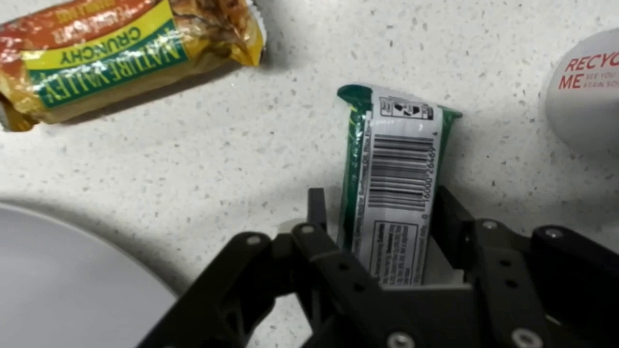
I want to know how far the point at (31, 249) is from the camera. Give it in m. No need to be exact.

~0.18 m

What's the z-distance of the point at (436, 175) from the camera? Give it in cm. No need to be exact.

~16 cm

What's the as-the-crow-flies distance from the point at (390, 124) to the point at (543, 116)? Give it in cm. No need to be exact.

~8 cm

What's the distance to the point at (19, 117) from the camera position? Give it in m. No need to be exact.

~0.16 m

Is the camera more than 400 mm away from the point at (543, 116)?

no

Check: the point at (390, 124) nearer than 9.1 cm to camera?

no

